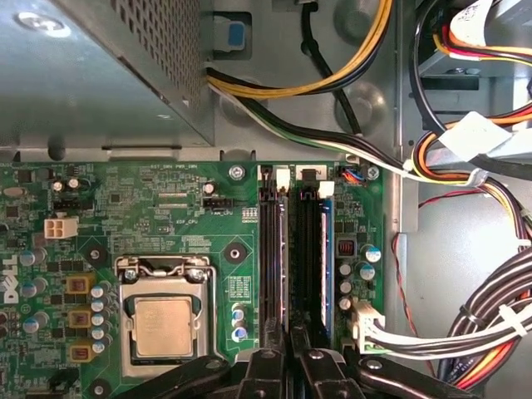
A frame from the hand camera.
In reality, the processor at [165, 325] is 3.1 cm wide.
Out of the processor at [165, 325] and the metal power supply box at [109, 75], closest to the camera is the metal power supply box.
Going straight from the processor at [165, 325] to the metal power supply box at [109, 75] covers 14.0 cm.
